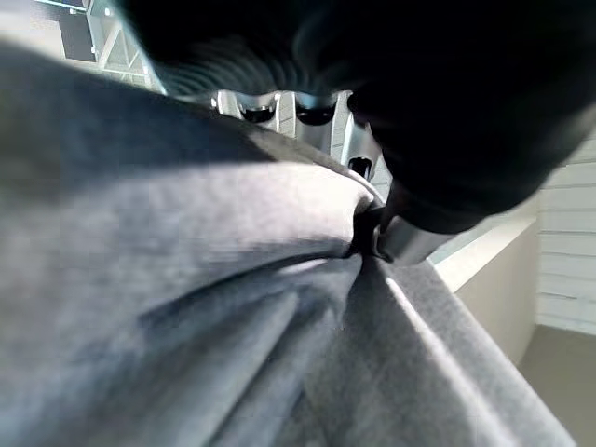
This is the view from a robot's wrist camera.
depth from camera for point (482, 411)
79 mm
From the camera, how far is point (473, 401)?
80 mm
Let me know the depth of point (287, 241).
83 mm
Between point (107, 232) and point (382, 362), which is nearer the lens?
Point (107, 232)
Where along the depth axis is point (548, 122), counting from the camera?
54 mm
